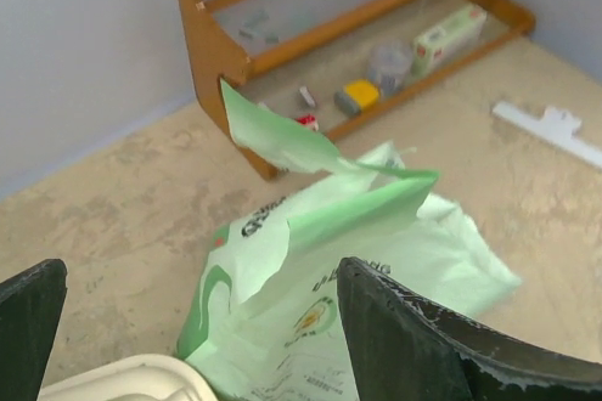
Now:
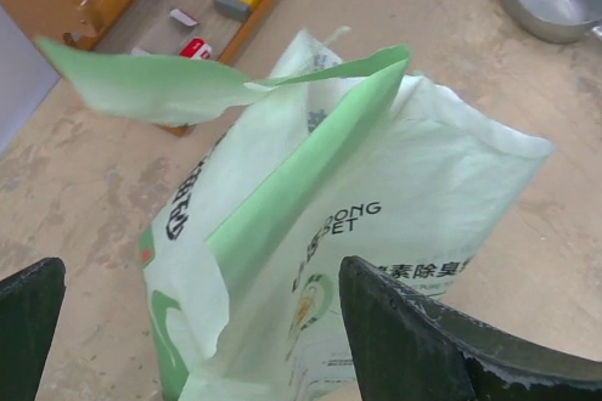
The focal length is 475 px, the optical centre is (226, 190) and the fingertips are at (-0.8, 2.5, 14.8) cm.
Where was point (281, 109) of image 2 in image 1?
[353, 183]
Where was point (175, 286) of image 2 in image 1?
[236, 264]
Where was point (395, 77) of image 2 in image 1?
[422, 187]
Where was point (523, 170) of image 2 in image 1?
[494, 288]
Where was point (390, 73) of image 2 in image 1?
[419, 183]
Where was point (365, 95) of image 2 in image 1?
[396, 189]
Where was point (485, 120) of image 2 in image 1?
[489, 253]
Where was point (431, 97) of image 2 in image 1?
[458, 221]
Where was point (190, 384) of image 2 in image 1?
[204, 346]
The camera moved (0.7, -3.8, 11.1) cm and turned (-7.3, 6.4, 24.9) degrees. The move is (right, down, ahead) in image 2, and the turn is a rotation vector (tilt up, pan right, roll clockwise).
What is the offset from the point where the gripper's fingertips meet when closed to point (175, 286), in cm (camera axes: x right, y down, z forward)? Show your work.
Match in image 1: (236, 264)
Lens distortion: small
Corrected for the turn = (236, 264) rotated by (7.3, -6.4, -24.9) degrees = (202, 205)
Parallax in y = 205 − 286 = -81 px
Pixels from centre = 205 − 190 = 15 px
Depth = (focal length × move down − pixels from centre × move ahead) / parallax = (475 × (-3.8) − 15 × 11.1) / (-81) = (-1805 − 166.5) / (-81) = -1971.5 / (-81) = 24.3 cm
Right of the camera = (x − centre x) × depth / focal length = (175 − 226) × 24.3 / 475 = -2.6 cm
Down from the camera = (y − centre y) × depth / focal length = (286 − 190) × 24.3 / 475 = 4.9 cm
From the fingertips = (right, down, depth) − fingertips = (-2.6, 4.9, 24.3) − (-0.8, 2.5, 14.8) = (-1.8, 2.4, 9.5) cm
Would closing now pinch that exact spot? no
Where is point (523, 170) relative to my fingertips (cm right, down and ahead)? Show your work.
Match in image 1: (494, 288)
Lens distortion: small
Corrected for the turn = (494, 288) rotated by (7.3, -6.4, -24.9) degrees = (431, 121)
Parallax in x = 431 − 523 = -92 px
Pixels from centre = 431 − 226 = 205 px
Depth = (focal length × move right − pixels from centre × move ahead) / parallax = (475 × 0.7 − 205 × 11.1) / (-92) = (332.5 − 2275.5) / (-92) = -1943 / (-92) = 21.1 cm
Right of the camera ≈ 13.4 cm
Down from the camera ≈ -0.9 cm
From the fingertips = (right, down, depth) − fingertips = (13.4, -0.9, 21.1) − (-0.8, 2.5, 14.8) = (14.2, -3.4, 6.3) cm
Would closing now pinch that exact spot? no
